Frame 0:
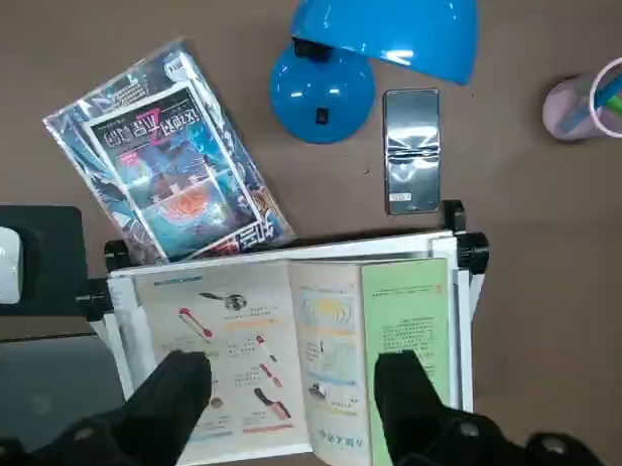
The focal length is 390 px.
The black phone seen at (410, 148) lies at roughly 0.532 m from the camera.
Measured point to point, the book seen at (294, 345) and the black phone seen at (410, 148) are 0.303 m apart.
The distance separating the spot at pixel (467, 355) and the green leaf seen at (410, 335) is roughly 0.114 m.
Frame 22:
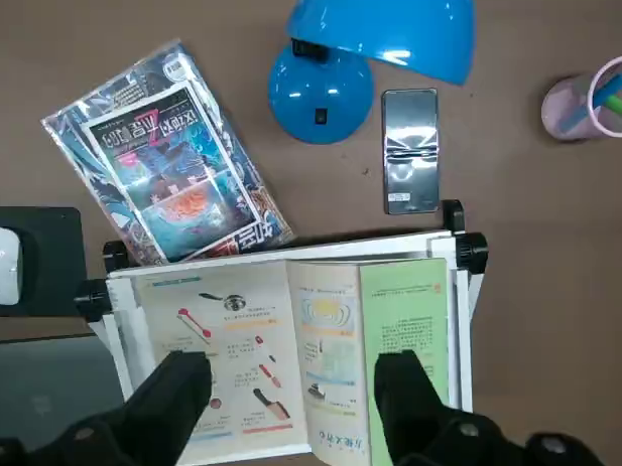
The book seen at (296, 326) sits 0.442 m from the camera.
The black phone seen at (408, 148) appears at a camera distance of 0.532 m.
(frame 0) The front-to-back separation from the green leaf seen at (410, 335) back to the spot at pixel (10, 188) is 0.149 m.
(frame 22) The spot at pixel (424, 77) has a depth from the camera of 0.522 m.
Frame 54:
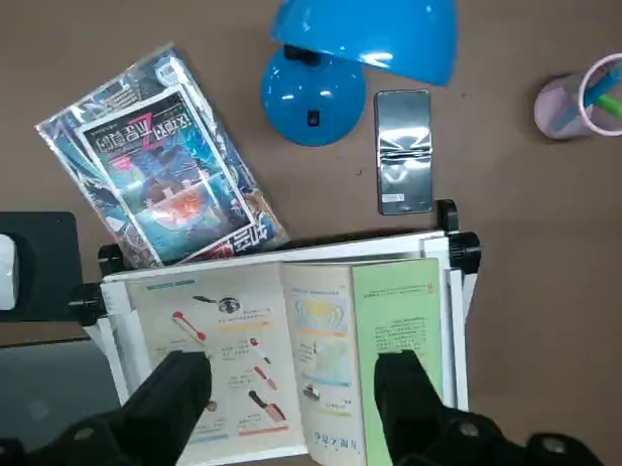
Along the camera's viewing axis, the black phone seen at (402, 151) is 0.535 m out.
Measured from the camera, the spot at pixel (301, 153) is 0.541 m away.
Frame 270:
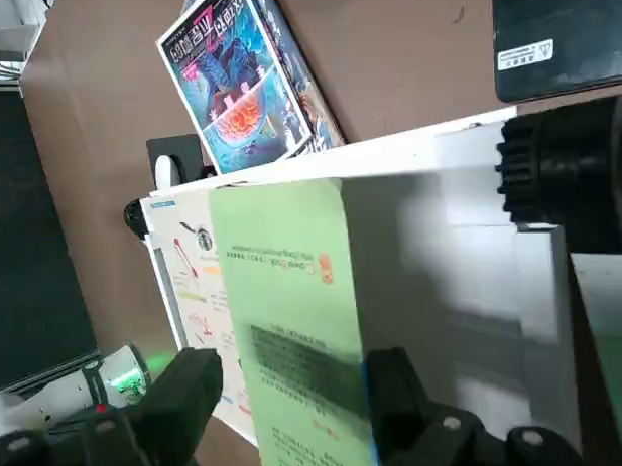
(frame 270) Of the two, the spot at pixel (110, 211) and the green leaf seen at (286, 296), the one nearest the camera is the green leaf seen at (286, 296).
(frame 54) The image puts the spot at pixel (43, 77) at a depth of 0.519 m.
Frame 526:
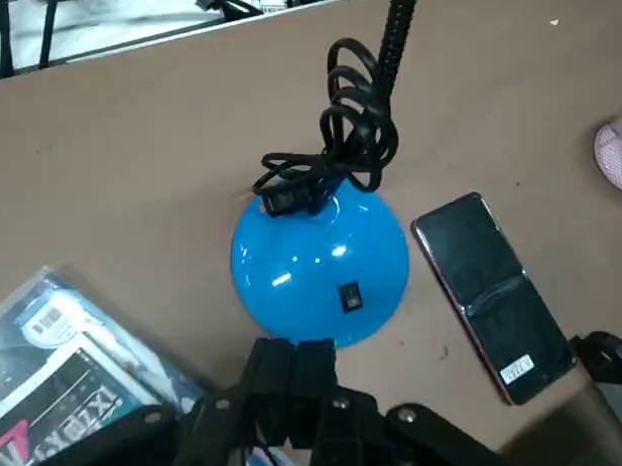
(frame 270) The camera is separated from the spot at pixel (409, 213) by 0.182 m.
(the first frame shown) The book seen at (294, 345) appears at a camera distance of 0.452 m.
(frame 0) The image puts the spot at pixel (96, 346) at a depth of 0.579 m.
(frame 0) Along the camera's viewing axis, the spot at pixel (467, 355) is 0.459 m out.
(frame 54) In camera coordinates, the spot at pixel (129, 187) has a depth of 0.504 m.
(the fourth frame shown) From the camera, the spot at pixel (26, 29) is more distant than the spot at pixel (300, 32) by 0.853 m.
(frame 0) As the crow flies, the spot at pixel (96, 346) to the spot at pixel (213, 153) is 0.338 m.
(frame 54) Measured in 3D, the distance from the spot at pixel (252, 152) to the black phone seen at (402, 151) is 0.206 m.
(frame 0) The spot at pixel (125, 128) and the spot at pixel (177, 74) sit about 0.097 m from each other.
